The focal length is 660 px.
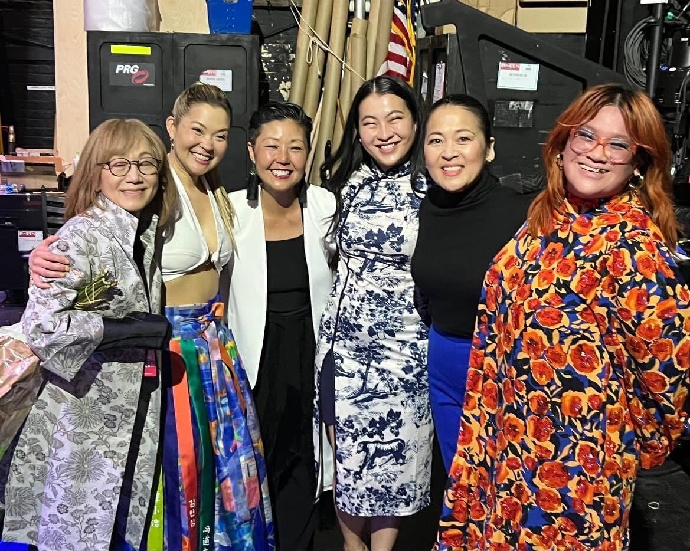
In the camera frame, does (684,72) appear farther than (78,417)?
Yes

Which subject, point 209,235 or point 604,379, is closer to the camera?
point 604,379

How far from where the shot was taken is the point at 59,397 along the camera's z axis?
5.84 ft

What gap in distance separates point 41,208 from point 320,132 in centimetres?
169

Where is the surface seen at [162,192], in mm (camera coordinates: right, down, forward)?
(-536, -245, 1933)

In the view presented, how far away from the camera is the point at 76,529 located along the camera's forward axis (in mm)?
1815

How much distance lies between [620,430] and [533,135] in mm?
1888

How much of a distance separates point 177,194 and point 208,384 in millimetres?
586

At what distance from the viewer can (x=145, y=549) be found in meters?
1.92

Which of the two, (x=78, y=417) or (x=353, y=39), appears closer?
(x=78, y=417)

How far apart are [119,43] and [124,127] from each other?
6.85ft

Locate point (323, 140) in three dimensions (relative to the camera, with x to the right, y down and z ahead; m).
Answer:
(-0.14, -0.85, 4.12)

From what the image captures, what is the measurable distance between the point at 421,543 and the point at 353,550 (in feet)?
1.53

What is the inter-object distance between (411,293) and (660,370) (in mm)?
786

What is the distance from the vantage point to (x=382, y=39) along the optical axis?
412 cm

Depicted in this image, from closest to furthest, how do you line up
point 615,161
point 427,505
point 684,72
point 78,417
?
point 615,161, point 78,417, point 427,505, point 684,72

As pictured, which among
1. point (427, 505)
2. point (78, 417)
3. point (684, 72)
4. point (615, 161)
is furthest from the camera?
point (684, 72)

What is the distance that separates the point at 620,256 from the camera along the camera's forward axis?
54.2 inches

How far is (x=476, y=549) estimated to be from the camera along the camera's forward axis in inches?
68.1

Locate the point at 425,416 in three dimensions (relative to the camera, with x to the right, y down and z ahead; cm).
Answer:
(25, 44, 208)

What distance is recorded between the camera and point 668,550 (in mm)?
2494

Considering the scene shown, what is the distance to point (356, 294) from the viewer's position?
2.04 m

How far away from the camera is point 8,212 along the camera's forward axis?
358 centimetres
